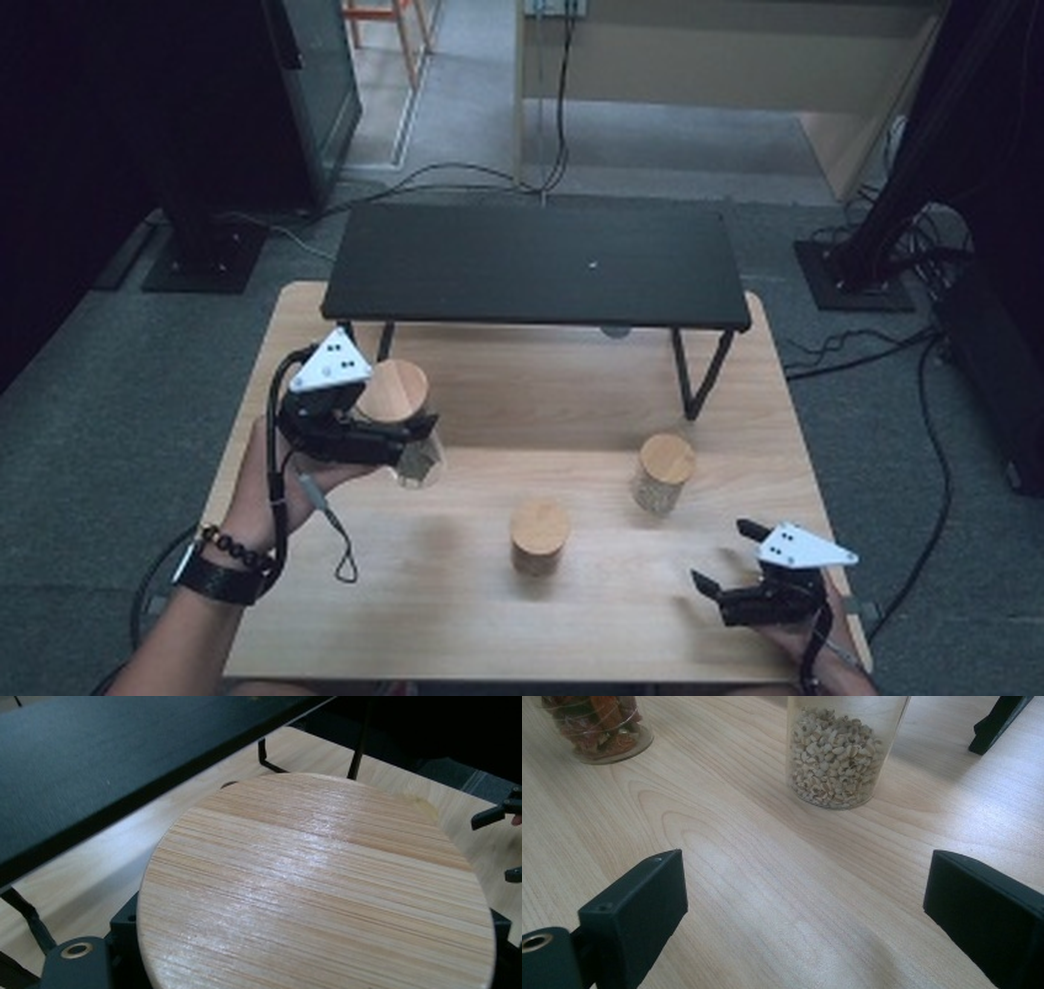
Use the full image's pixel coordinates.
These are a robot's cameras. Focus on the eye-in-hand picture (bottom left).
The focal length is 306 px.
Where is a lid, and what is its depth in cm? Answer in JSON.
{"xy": [317, 906], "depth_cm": 7.0}
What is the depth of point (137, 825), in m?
0.545
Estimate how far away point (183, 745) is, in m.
0.258
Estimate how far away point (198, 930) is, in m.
0.067
